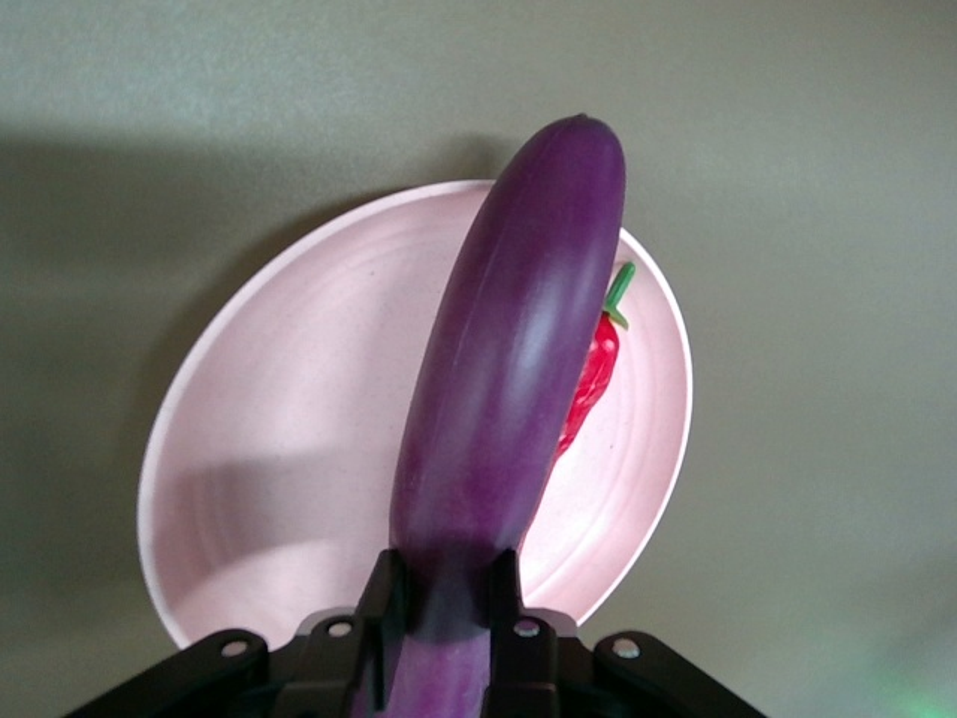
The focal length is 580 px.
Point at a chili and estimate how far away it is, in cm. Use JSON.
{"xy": [597, 374], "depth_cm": 20.4}
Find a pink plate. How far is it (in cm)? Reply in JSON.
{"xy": [299, 448], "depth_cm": 18.6}
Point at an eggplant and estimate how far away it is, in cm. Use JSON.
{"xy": [516, 374], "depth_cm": 12.9}
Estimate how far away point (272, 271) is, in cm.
15.1
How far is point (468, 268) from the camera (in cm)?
13.2
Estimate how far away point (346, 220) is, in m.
0.16
